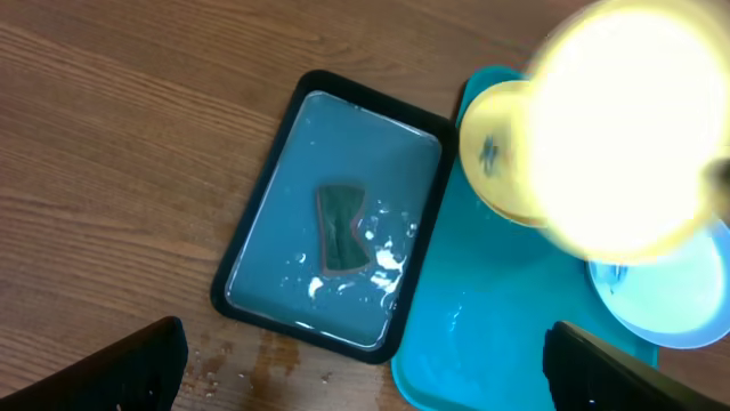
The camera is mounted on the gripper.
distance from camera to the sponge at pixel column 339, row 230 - 39.7 cm
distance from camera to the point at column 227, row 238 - 38.3 cm
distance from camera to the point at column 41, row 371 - 33.2 cm
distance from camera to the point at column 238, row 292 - 36.9 cm
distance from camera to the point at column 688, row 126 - 26.4 cm
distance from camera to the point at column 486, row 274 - 42.3 cm
